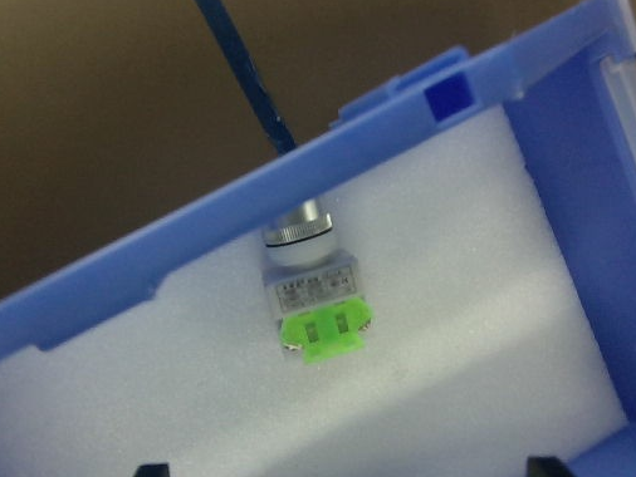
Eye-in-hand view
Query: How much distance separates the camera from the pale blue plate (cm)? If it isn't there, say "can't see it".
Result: can't see it
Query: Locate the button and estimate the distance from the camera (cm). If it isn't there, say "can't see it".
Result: [318, 294], 26 centimetres
